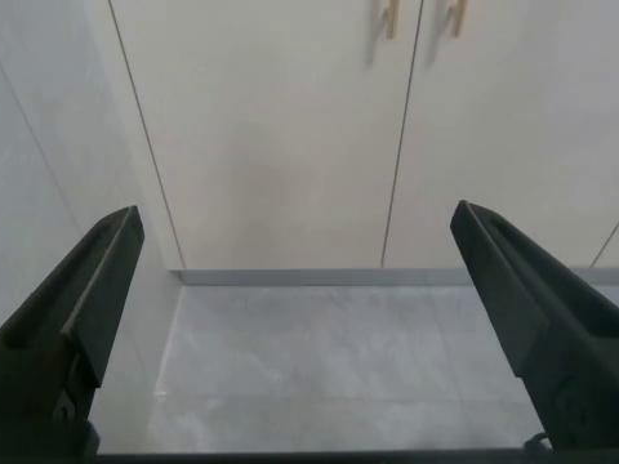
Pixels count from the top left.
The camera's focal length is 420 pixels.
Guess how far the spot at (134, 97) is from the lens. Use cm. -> 58.7 cm
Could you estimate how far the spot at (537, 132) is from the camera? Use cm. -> 65.1 cm
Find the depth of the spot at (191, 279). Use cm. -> 90.5 cm
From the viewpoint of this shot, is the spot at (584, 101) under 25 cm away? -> nope
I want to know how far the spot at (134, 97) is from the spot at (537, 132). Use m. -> 0.601 m
